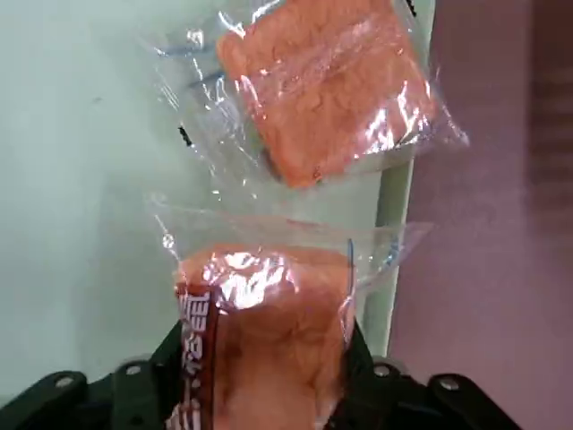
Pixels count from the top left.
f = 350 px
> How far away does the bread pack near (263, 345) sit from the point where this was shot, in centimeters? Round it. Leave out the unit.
12
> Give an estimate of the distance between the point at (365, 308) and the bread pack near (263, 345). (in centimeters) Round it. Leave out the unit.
10
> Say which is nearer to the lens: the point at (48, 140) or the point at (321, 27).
point at (321, 27)
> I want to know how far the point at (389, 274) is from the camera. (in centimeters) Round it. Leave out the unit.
20
